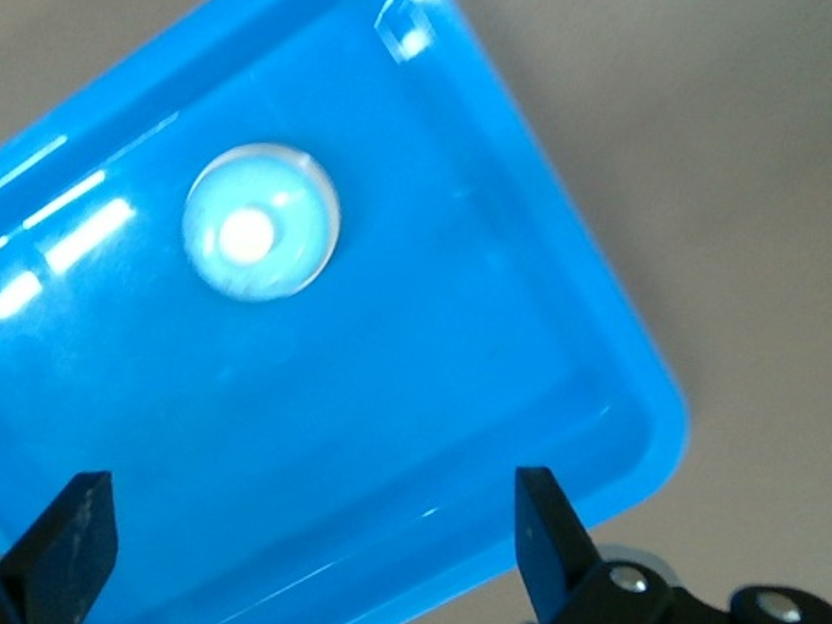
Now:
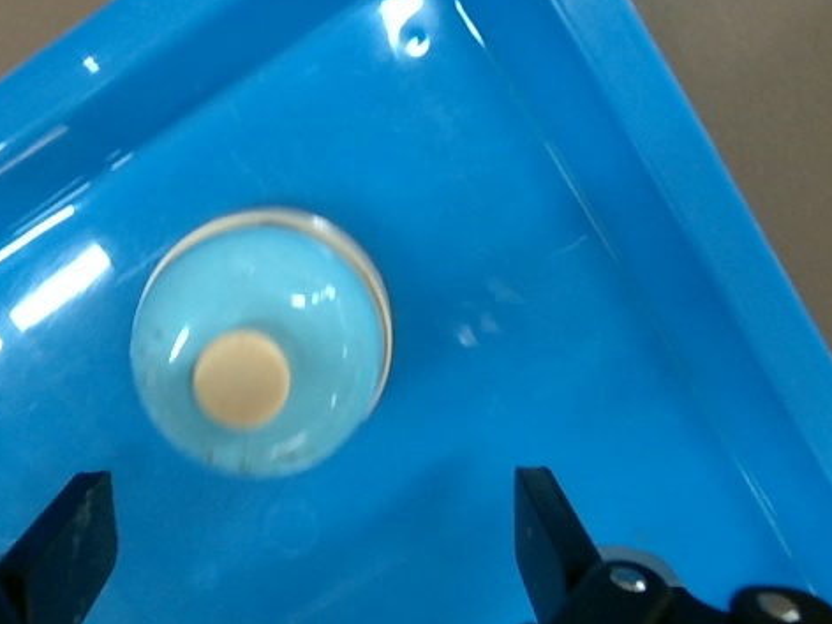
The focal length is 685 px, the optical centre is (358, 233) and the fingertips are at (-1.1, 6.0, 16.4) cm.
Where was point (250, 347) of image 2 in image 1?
[252, 217]
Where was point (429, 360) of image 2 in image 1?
[362, 235]
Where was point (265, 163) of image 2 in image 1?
[257, 117]
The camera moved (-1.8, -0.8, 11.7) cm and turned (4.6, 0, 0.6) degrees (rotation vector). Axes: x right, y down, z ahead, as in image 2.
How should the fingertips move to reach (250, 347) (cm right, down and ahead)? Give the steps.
Same point in image 1: (252, 217)
Lens distortion: small
Without the rotation = (252, 217) rotated by (-4.6, 0, -0.6) degrees = (252, 273)
Shift in y = 273 - 347 = -74 px
Pixels from centre = 273 - 233 = 40 px
Depth = (focal length * move down - pixels from centre * move ahead) / shift = (685 * (-0.8) - 40 * 11.7) / (-74) = (-548 - 468) / (-74) = -1016 / (-74) = 13.7 cm
Right of the camera = (x - centre x) * depth / focal length = (250 - 358) * 13.7 / 685 = -2.2 cm
Down from the camera = (y - centre y) * depth / focal length = (347 - 233) * 13.7 / 685 = 2.3 cm
From the fingertips = (right, down, depth) - fingertips = (-2.2, 2.3, 13.7) - (-1.1, 6.0, 16.4) = (-1.1, -3.7, -2.7) cm
Between the fingers? no
